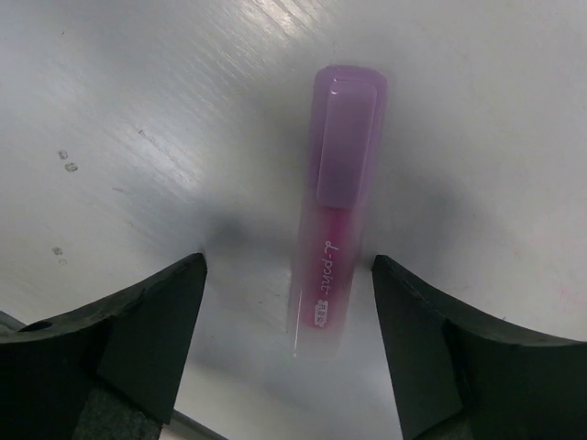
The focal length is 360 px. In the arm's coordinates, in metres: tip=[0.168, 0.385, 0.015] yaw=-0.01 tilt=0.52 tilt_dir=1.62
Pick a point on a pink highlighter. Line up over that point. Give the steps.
Pink highlighter: at (349, 93)
Where the gripper would land: (287, 262)
Offset right in the image: about 0.022 m
Offset up in the image: about 0.067 m
Image right, in the arm's axes = (cos(yaw), sin(yaw)) = (cos(-0.01), sin(-0.01)) = (1.000, -0.010)
Image up, in the arm's axes = (-sin(yaw), cos(yaw)) = (0.010, 1.000)
Move = offset right * image right + offset up * image up = 0.022 * (1.000, -0.010) + 0.067 * (0.010, 1.000) = (0.023, 0.067) m
Target = tip + move = (0.168, 0.385) + (0.023, 0.067) = (0.191, 0.452) m
Distance to move = sqrt(0.023^2 + 0.067^2) = 0.071 m
Lined up to begin with (within 0.02 m)? 0.071 >= 0.02, so no
